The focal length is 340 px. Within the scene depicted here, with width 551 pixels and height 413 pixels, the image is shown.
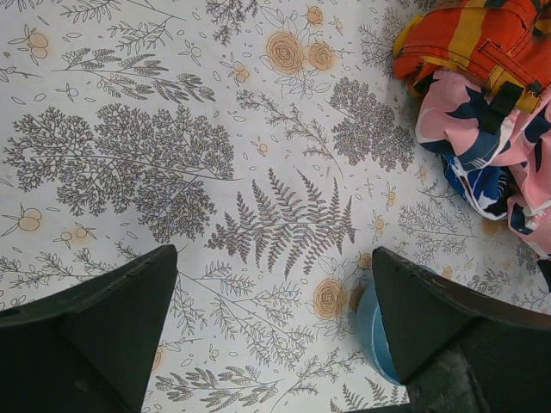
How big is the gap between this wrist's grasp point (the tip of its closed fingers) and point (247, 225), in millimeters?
143

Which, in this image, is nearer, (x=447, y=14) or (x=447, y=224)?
(x=447, y=14)

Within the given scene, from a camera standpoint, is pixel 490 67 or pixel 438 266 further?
pixel 438 266

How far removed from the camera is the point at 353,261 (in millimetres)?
345

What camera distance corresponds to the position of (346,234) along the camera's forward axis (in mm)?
342

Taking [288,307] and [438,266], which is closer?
[288,307]

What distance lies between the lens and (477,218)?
0.450m

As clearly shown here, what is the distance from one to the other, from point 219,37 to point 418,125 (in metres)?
0.210

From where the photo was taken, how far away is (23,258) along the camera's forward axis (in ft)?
0.705

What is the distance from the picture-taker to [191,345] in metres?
0.266

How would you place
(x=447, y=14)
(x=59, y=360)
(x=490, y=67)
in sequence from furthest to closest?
1. (x=447, y=14)
2. (x=490, y=67)
3. (x=59, y=360)

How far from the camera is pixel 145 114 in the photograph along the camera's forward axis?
252mm

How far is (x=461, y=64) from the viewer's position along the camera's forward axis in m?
0.297

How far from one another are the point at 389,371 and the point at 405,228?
154 millimetres

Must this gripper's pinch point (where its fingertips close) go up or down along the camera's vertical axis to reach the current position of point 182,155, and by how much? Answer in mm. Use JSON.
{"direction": "up", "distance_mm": 62}

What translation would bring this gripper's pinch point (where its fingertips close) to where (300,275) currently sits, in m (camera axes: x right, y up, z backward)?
(0.025, -0.043, -0.166)

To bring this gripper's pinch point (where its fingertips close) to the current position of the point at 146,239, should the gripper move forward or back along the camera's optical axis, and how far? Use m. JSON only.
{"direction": "forward", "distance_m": 0.102}

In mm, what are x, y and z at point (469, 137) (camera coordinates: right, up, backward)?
(171, 64, -294)

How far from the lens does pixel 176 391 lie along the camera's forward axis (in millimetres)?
260

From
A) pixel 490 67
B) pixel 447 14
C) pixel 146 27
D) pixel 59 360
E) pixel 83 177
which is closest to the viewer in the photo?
pixel 59 360

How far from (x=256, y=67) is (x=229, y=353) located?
248 mm

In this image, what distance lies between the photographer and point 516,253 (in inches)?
19.60

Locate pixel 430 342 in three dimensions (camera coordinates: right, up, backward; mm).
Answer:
(42, -37, -92)

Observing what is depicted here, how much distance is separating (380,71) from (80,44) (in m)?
0.287

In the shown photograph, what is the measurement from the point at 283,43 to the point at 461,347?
300 mm

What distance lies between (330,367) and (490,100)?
0.948 feet

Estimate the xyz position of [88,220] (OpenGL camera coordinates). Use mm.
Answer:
(-132, -8, -233)
